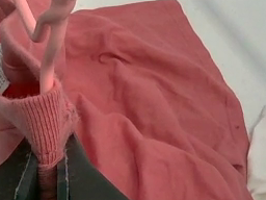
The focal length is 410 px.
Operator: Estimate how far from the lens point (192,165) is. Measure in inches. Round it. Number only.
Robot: 17
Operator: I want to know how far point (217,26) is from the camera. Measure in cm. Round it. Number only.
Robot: 64
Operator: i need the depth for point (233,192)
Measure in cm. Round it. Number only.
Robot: 43
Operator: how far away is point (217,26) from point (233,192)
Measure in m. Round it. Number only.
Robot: 0.29
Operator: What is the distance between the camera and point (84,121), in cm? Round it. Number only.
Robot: 46
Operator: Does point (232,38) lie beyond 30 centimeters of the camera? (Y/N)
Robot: Y
